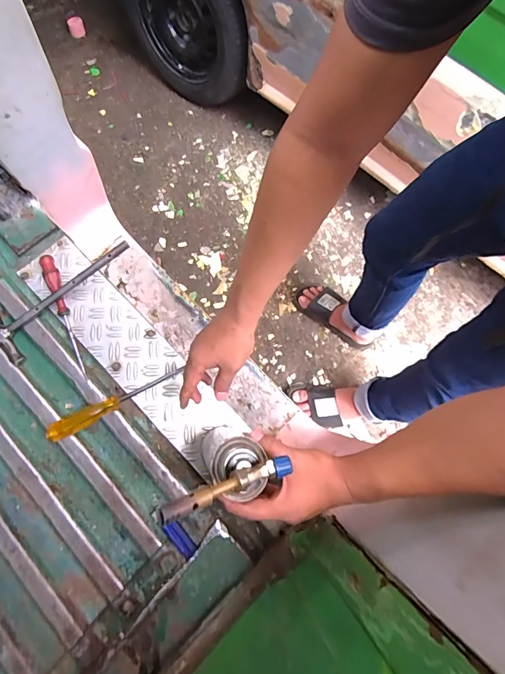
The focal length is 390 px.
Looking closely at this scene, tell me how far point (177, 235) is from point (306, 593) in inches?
38.32

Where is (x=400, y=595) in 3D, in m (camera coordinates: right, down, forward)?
(0.112, 0.198, 0.386)

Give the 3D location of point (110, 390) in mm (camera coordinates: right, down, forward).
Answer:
(-234, 73, 616)

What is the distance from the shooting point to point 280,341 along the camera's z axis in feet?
3.89

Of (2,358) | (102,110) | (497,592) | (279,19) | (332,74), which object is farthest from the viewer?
(102,110)

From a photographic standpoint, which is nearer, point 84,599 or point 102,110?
point 84,599

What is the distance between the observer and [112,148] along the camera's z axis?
1185mm

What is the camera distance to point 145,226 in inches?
46.21

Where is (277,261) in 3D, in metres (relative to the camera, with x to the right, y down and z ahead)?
(0.022, -0.092, 0.428)

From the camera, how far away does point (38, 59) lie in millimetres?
396

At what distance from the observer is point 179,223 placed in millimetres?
1199

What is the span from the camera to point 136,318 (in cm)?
63.5

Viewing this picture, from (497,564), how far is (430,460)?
8.0cm

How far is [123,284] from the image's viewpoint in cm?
82.9

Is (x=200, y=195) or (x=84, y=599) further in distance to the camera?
(x=200, y=195)

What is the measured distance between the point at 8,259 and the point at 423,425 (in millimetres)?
646

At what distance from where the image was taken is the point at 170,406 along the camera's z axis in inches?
24.75

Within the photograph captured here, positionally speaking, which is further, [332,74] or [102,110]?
[102,110]

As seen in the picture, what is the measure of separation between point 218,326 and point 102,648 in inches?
17.73

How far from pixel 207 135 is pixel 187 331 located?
0.82 meters

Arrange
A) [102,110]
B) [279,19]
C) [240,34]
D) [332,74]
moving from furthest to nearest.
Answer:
[102,110], [240,34], [279,19], [332,74]

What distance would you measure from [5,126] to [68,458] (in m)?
0.49

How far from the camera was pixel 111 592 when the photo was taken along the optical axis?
0.58 meters
